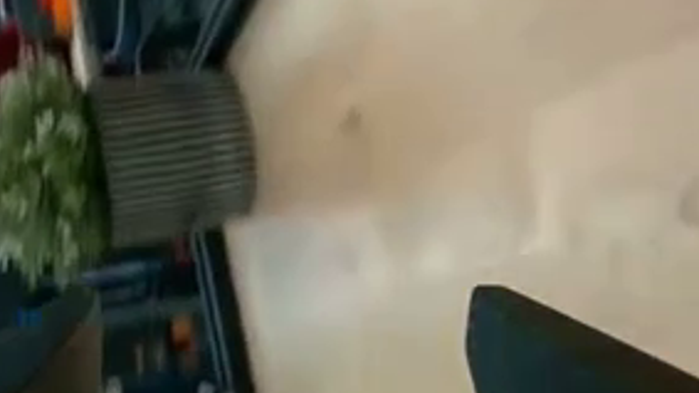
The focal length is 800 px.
[INFO] dist the surface at <240, 72> to the surface at <366, 337>: 10 in.
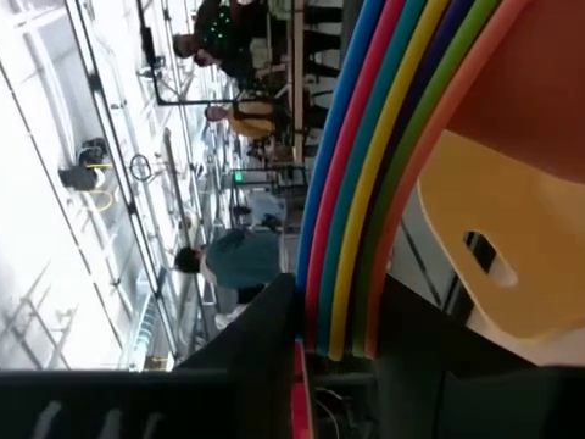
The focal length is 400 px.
[INFO] dist the surface at <49, 174> to the surface at <43, 115>: 20 in.
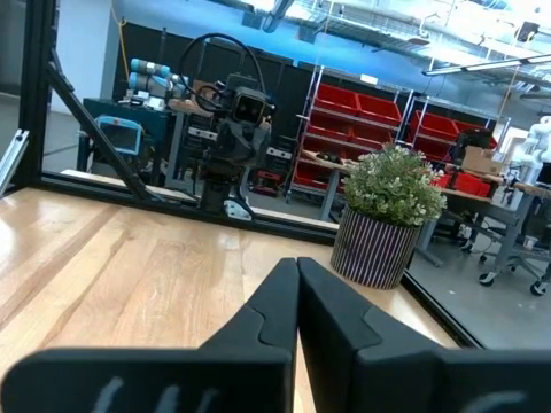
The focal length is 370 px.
[INFO] dist the surface at <328, 212> to the surface at <443, 279>: 46 in.
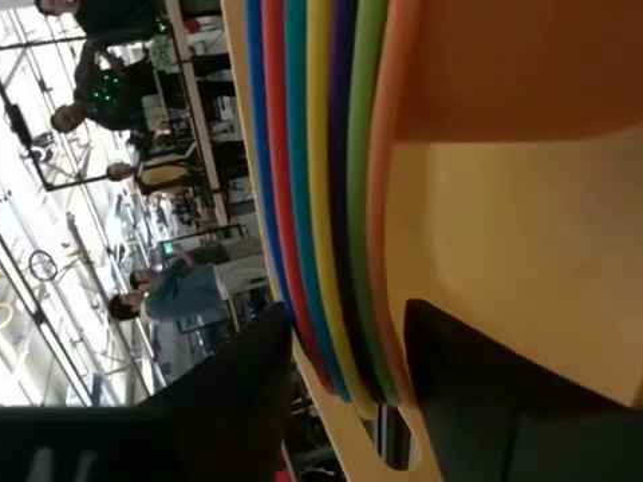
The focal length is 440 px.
[INFO] dist the surface at <99, 83> to the surface at <50, 164>: 55 in.
